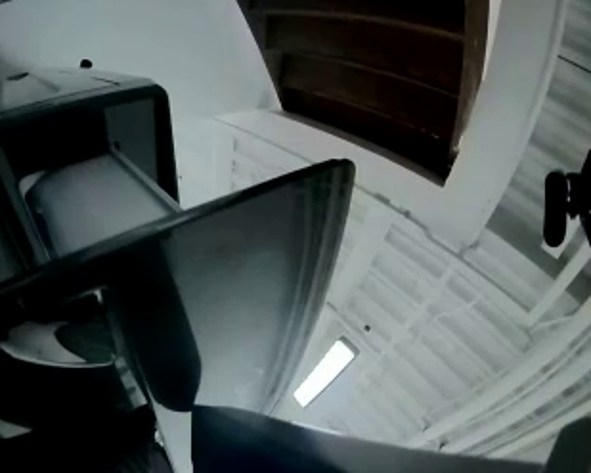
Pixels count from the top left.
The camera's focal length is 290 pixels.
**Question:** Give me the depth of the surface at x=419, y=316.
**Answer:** 2.01 meters

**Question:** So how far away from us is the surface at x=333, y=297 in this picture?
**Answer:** 2.36 meters

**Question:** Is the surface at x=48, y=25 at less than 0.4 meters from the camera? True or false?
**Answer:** false

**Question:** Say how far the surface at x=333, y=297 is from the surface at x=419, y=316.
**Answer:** 0.65 meters

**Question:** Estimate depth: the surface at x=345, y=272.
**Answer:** 2.20 meters

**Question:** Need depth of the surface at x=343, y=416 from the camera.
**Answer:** 3.02 meters

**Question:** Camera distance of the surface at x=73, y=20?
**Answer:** 0.92 meters

